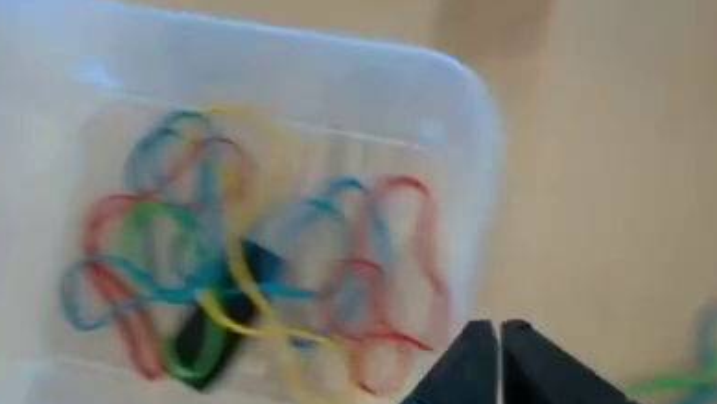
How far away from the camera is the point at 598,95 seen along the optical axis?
246 millimetres

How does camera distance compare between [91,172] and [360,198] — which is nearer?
[360,198]

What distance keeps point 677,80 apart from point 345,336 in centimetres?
17.6

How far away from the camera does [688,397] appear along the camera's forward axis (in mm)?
221

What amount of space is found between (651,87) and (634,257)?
0.072 m

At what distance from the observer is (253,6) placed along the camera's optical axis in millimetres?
278

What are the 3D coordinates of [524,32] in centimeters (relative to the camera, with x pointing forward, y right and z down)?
(25.6, 7.2, -7.3)

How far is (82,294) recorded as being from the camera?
27.0 cm

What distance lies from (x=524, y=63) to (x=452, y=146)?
4.7 centimetres

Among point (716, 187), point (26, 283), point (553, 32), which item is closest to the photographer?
point (716, 187)

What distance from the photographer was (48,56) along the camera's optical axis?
290mm

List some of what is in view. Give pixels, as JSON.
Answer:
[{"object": "small clear plastic bin", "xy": [161, 224]}]

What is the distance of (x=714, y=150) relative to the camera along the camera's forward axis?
0.234 meters

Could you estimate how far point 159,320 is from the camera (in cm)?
26.0

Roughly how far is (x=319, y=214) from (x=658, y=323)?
14.7 cm

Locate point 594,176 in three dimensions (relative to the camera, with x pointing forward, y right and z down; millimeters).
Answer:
(241, 99, -11)

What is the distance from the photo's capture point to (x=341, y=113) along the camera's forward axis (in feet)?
0.864

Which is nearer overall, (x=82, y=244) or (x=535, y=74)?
(x=535, y=74)
